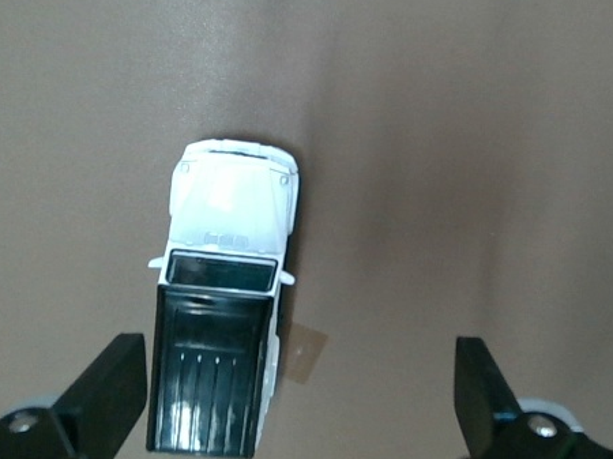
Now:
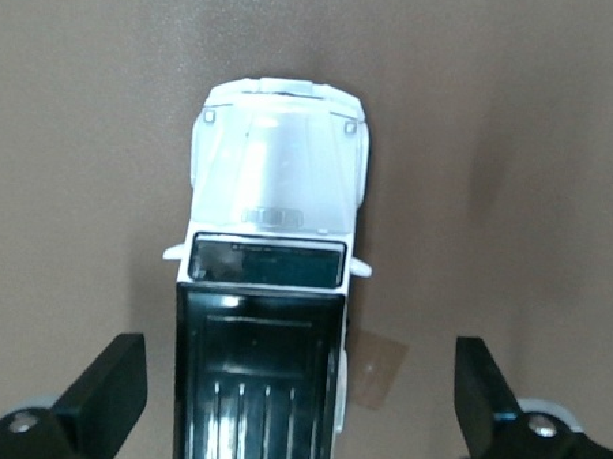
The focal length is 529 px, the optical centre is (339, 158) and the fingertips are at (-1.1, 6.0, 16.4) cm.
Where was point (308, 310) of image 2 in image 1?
[247, 306]
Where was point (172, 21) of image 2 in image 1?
[160, 90]
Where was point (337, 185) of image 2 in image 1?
[273, 220]
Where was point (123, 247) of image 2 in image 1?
[114, 254]
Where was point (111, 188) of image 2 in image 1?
[107, 210]
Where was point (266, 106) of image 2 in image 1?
[225, 163]
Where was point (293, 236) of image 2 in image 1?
[241, 254]
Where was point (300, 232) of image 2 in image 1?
[245, 251]
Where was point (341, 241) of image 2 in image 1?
[274, 259]
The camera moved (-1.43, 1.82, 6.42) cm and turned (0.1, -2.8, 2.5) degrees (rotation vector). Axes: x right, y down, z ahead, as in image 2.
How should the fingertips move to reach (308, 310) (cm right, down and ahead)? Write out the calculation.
In image 1: (247, 306)
Lens distortion: small
With the camera's turn undone = (247, 306) rotated by (-0.1, 2.8, -2.5) degrees = (280, 309)
Disparity in x = 280 − 308 = -28 px
Pixels from centre = 280 − 339 = -59 px
Depth = (focal length × move right − pixels from centre × move ahead) / disparity = (529 × (-1.43) − (-59) × 6.42) / (-28) = (-756.47 − (-378.78)) / (-28) = -377.69 / (-28) = 13.5 cm
Right of the camera = (x − centre x) × depth / focal length = (308 − 339) × 13.5 / 529 = -0.8 cm
Down from the camera = (y − centre y) × depth / focal length = (310 − 158) × 13.5 / 529 = 3.9 cm
From the fingertips = (right, down, depth) − fingertips = (-0.8, 3.9, 13.5) − (-1.1, 6.0, 16.4) = (0.3, -2.1, -2.9) cm
Is that point where the fingertips would close? no
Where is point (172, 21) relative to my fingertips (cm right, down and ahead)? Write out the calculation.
In image 1: (160, 90)
Lens distortion: small
With the camera's turn undone = (160, 90) rotated by (-0.1, 2.8, -2.5) degrees = (186, 99)
Disparity in y = 99 − 21 = 78 px
Pixels from centre = 99 − 158 = -59 px
Depth = (focal length × move down − pixels from centre × move ahead) / disparity = (529 × 1.82 − (-59) × 6.42) / 78 = (962.78 − (-378.78)) / 78 = 1341.56 / 78 = 17.2 cm
Right of the camera = (x − centre x) × depth / focal length = (172 − 339) × 17.2 / 529 = -5.4 cm
Down from the camera = (y − centre y) × depth / focal length = (21 − 158) × 17.2 / 529 = -4.5 cm
From the fingertips = (right, down, depth) − fingertips = (-5.4, -4.5, 17.2) − (-1.1, 6.0, 16.4) = (-4.3, -10.5, 0.8) cm
Is that point where the fingertips would close? no
